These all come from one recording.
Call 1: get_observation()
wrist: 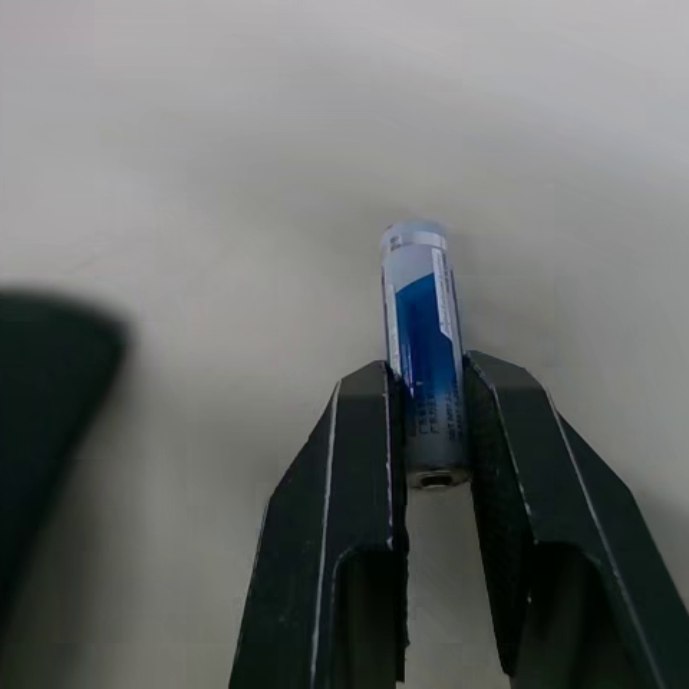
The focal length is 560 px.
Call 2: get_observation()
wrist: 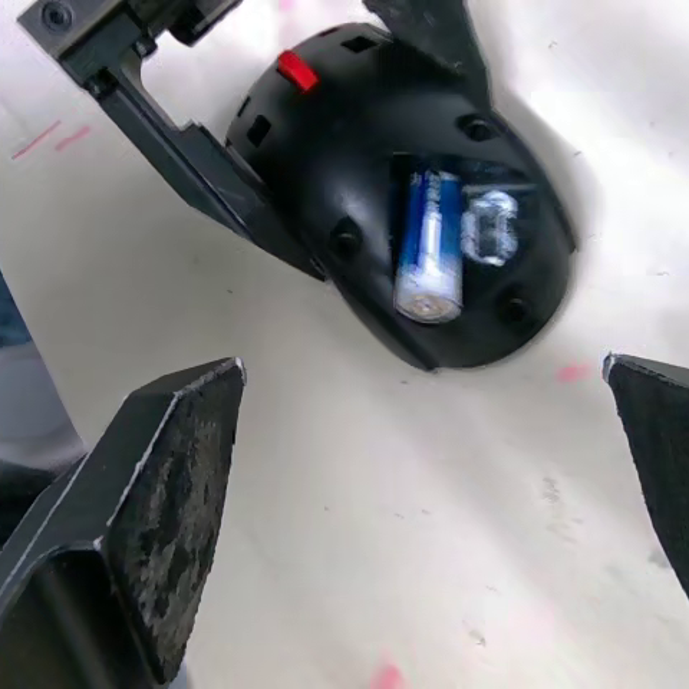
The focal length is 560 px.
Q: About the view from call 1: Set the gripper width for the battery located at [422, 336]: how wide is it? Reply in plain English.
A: Somewhere near 1.2 centimetres.
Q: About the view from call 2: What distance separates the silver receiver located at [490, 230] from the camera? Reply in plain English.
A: The camera is 13.5 centimetres from the silver receiver located at [490, 230].
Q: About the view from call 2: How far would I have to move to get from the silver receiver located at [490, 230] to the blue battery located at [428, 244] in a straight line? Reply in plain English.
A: It comes to 1.6 centimetres.
